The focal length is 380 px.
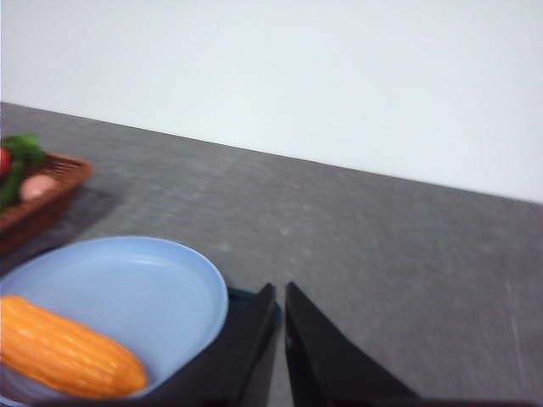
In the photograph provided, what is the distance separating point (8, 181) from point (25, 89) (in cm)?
47.8

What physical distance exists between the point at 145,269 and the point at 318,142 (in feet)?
1.391

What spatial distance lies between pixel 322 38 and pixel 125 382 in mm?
574

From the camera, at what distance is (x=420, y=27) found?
0.594 metres

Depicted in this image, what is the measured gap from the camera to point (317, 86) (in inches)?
26.49

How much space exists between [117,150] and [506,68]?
2.163ft

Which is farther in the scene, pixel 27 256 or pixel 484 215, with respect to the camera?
pixel 484 215

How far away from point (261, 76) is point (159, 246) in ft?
1.332

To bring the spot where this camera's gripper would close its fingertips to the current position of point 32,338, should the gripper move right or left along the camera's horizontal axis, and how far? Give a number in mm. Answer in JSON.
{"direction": "left", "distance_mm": 170}

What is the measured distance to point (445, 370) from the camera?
33.6 cm

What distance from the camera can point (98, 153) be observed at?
2.202 ft

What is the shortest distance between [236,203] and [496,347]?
36.2 cm

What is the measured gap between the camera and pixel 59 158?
1.639ft

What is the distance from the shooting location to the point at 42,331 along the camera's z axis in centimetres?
26.7

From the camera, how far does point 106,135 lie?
75.5 cm

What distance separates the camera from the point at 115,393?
0.828ft

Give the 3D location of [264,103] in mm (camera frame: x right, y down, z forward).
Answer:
(-26, -185, 711)

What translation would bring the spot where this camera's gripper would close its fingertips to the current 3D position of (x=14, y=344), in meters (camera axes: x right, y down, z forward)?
(-0.182, 0.068, 0.139)

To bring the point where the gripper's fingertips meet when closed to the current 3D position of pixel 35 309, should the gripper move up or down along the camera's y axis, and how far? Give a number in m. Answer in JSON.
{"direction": "down", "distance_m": 0.050}

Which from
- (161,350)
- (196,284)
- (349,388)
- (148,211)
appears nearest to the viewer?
(349,388)

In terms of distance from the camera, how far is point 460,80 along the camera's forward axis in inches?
24.10

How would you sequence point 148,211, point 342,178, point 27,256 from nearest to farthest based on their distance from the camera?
point 27,256 < point 148,211 < point 342,178

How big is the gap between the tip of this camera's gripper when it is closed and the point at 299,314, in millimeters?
27

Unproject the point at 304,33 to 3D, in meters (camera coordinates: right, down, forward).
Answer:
(0.043, -0.282, 0.640)

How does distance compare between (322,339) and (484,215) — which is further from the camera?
(484,215)

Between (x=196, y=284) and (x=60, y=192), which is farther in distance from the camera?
(x=60, y=192)

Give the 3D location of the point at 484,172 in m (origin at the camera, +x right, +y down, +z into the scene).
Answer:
(0.358, -0.052, 0.669)
